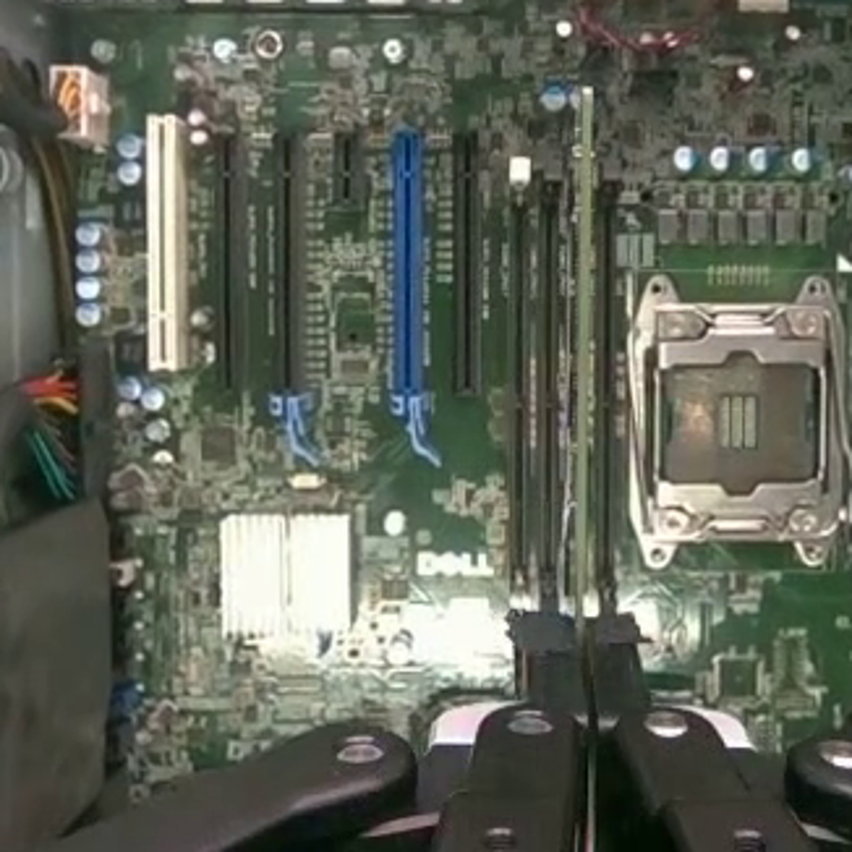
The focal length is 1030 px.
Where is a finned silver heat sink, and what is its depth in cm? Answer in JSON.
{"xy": [286, 576], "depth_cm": 35.6}
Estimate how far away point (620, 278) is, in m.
0.363
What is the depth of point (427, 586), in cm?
36.5
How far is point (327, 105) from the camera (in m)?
0.359
